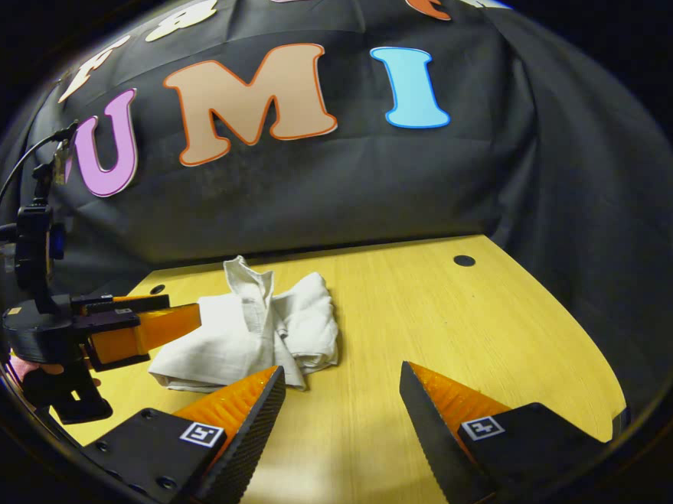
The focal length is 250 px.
estimated depth of the spot at 468,382 (millimetres): 260
estimated depth of the spot at 442,250 (millimetres): 611
estimated depth of the spot at 363,387 (millimetres): 292
estimated depth of the spot at 507,388 (millimetres): 229
estimated depth of the spot at 341,180 (millimetres): 573
estimated depth of the spot at 465,208 (millimetres): 606
